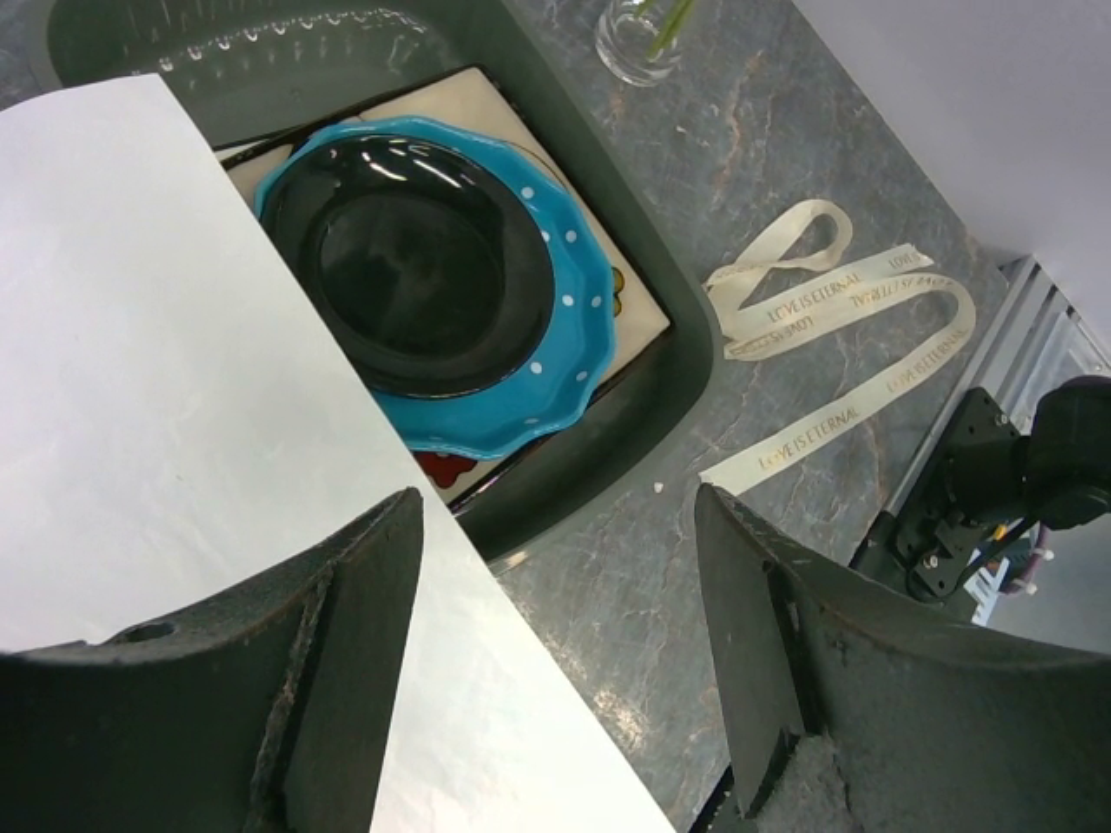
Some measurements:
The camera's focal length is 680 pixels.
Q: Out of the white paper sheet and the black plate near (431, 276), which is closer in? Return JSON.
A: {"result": "white paper sheet"}
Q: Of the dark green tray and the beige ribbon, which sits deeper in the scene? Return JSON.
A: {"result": "beige ribbon"}
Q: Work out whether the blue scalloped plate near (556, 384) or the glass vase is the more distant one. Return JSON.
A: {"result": "glass vase"}
